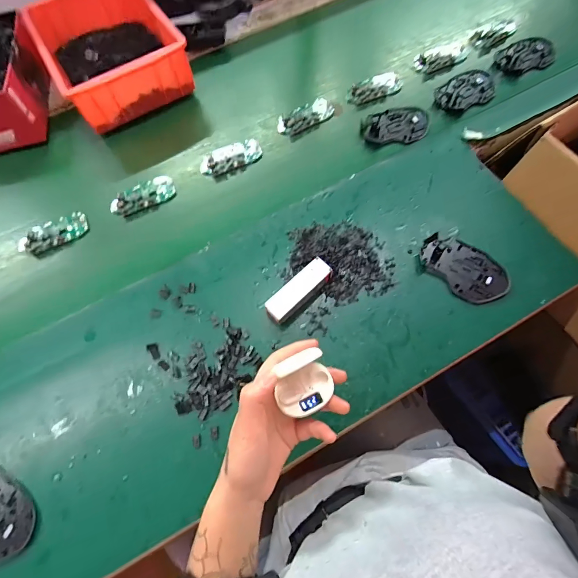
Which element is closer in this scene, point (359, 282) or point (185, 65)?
point (359, 282)

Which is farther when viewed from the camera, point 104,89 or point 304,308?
point 104,89

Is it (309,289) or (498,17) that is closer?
(309,289)

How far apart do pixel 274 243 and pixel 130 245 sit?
211 mm

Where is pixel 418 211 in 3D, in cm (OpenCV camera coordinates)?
(19.0, -11.4, 50.8)

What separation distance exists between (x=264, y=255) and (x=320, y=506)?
323 mm

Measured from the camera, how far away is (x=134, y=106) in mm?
581

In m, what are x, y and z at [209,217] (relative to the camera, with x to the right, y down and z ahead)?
(-0.120, -0.108, 0.525)

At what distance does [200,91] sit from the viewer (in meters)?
0.622

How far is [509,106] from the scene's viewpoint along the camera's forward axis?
58.7 centimetres

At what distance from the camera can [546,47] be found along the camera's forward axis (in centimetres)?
61.0

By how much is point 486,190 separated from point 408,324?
0.237 metres

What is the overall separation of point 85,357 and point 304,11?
2.479 feet

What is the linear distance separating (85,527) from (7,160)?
1.977 feet

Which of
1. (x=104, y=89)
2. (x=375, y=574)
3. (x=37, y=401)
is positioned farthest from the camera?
(x=104, y=89)

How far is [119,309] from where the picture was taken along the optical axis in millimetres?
463

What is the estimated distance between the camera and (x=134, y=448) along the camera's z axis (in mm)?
403

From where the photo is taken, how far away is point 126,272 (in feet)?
1.583

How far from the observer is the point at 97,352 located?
443mm

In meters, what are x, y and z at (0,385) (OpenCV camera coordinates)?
(-0.360, 0.121, 0.433)

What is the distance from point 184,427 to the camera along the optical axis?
0.406 metres

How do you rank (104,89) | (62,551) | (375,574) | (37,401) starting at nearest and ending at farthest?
(375,574)
(62,551)
(37,401)
(104,89)

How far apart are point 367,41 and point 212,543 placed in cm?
105.4
